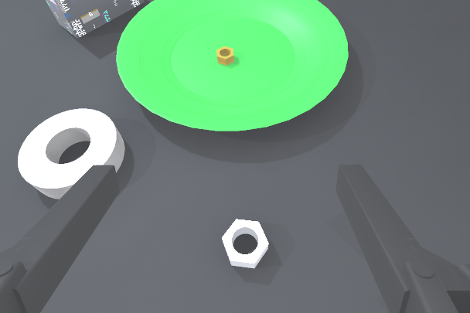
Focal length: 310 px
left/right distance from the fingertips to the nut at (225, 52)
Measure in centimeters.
Left by 1.4 centimeters.

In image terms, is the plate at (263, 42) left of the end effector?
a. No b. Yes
a

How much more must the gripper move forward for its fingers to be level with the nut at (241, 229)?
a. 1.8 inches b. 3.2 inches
a

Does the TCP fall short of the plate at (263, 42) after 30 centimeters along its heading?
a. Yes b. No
b

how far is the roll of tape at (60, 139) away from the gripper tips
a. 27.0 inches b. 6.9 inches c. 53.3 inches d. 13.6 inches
b

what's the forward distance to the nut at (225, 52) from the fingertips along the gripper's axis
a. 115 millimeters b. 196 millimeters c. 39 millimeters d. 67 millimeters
b

